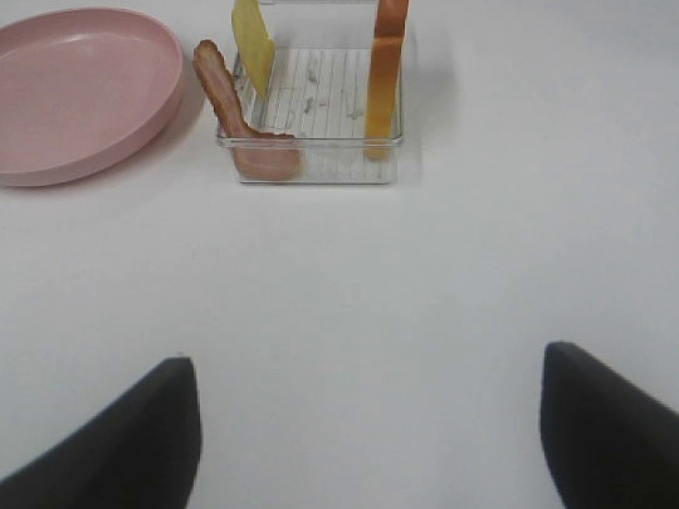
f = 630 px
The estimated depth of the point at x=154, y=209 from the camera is 46 centimeters.
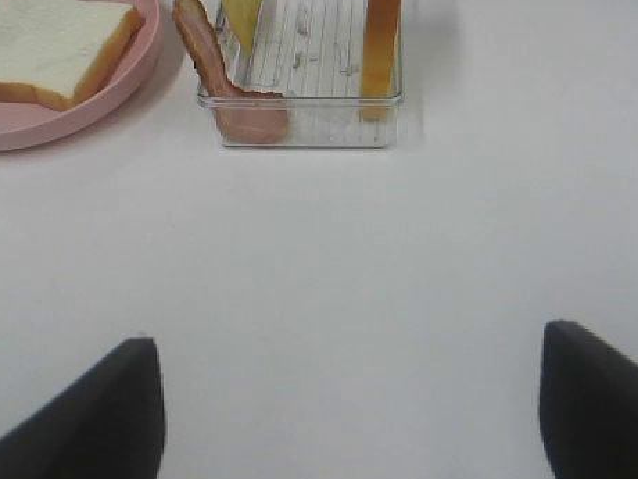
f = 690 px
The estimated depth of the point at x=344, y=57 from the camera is 52 centimeters.
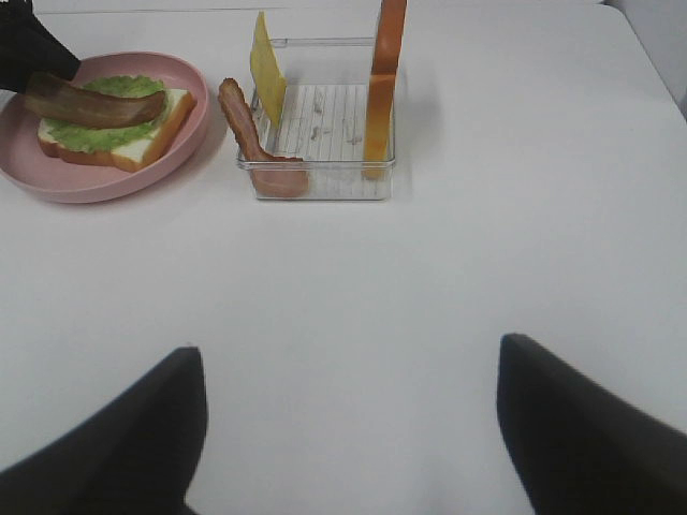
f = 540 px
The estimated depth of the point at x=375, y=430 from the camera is 34 centimeters.
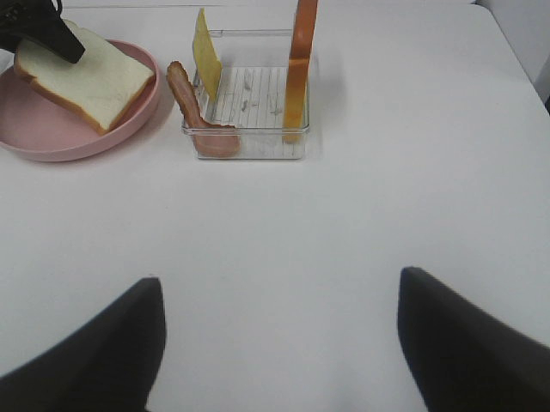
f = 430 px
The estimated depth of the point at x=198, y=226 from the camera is 42 centimeters.
